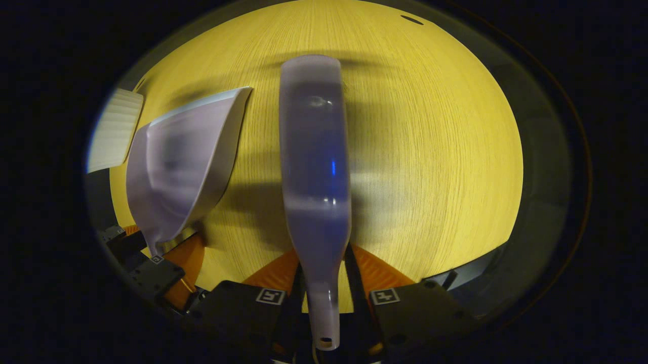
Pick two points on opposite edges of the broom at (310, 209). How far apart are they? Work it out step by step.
Actual size ≈ 3.8 cm
Edge pixels: (285, 211), (351, 207)
Apparent size = √((351 − 285)² + (211 − 207)²) = 66 px
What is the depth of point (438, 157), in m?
0.124
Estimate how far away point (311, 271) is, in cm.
9.5
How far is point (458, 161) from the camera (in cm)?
12.2
